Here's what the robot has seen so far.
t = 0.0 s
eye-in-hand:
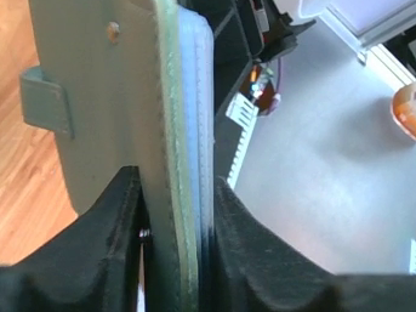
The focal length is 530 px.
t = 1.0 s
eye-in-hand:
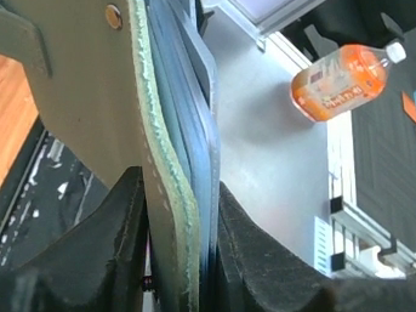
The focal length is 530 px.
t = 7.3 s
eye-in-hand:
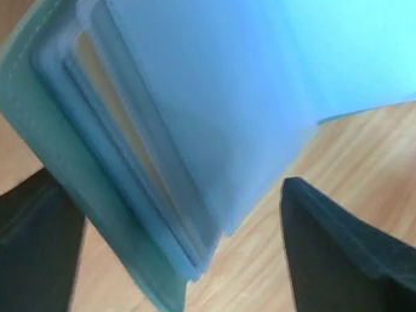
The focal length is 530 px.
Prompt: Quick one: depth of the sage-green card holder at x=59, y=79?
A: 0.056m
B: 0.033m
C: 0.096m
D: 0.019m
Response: C

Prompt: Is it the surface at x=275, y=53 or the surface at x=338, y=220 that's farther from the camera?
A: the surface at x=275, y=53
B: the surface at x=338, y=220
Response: A

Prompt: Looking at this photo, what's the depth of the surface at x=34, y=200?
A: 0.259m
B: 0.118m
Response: B

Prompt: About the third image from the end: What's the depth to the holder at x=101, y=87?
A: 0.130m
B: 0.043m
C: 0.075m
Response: A

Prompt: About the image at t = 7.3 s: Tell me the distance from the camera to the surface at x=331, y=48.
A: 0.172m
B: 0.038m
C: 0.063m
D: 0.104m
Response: A

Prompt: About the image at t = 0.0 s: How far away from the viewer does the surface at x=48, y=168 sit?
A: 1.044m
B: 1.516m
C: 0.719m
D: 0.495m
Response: D

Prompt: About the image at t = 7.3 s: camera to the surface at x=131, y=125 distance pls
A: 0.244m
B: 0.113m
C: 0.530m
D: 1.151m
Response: B

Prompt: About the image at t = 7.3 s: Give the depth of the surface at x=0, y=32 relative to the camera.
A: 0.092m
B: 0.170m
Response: B

